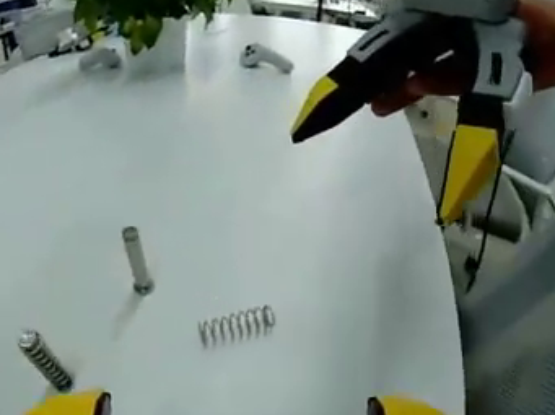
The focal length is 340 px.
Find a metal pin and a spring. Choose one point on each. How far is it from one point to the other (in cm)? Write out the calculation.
Metal pin: at (132, 243), depth ≈ 22.2 cm
Spring: at (251, 323), depth ≈ 24.0 cm
Gap in the image plane ≈ 9.8 cm
Depth gap = 24.0 − 22.2 = 1.8 cm
Distance = √(gap in the image plane² + depth gap²) = √(9.8² + 1.8²) = 10.0 cm
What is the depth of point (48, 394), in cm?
18.7
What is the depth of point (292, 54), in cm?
84.9
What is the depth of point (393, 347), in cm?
22.6
